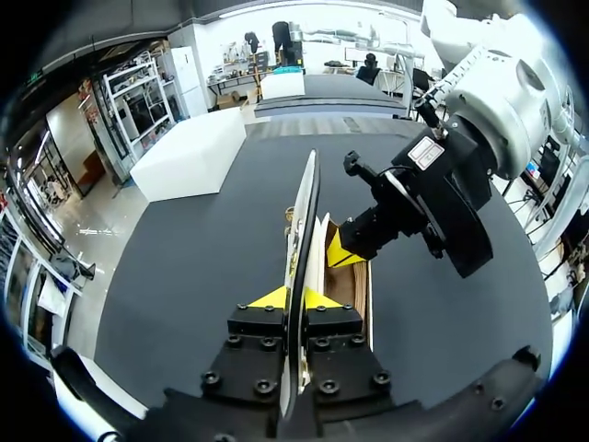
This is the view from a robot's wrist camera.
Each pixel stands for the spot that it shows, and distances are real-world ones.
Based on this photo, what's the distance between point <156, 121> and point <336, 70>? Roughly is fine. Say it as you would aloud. Four hundred fourteen centimetres.
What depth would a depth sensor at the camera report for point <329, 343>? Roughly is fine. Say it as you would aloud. Seven centimetres.
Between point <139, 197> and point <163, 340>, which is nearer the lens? Point <163, 340>.
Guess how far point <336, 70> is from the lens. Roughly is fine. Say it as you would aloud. Three hundred sixty-five centimetres.
